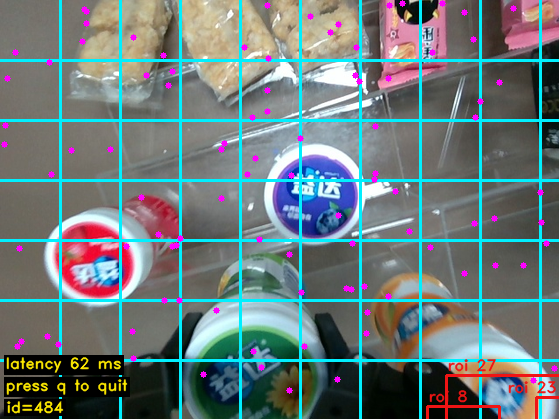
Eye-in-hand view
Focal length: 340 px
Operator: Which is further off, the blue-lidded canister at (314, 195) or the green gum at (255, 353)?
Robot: The blue-lidded canister.
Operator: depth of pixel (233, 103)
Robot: 335 millimeters.
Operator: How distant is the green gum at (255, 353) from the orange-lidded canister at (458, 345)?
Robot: 81 millimeters.
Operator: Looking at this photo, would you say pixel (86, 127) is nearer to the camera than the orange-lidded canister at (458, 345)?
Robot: No.
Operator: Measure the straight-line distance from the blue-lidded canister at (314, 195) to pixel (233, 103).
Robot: 196 millimeters.
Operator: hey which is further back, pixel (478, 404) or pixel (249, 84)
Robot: Pixel (249, 84).
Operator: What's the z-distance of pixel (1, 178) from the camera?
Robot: 352 millimeters.
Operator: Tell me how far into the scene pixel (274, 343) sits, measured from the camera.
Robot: 121 millimeters.
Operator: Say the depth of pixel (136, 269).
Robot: 189 millimeters.
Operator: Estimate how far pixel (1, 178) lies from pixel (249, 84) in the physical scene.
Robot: 284 millimeters.
